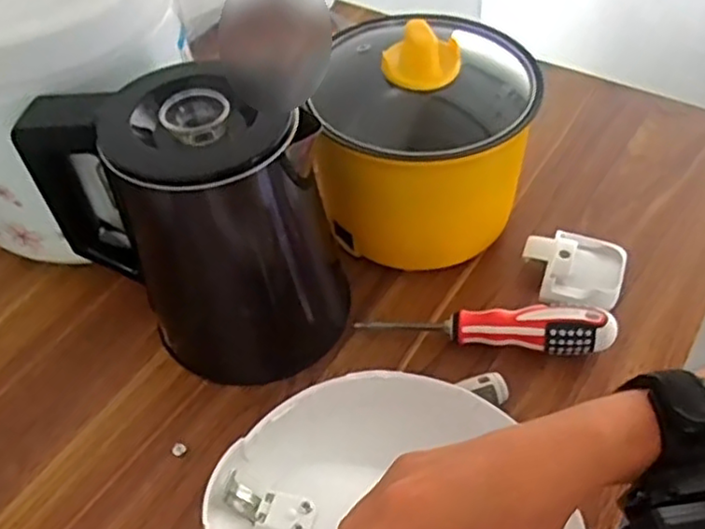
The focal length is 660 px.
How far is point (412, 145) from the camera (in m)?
0.439
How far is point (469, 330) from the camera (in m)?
0.466
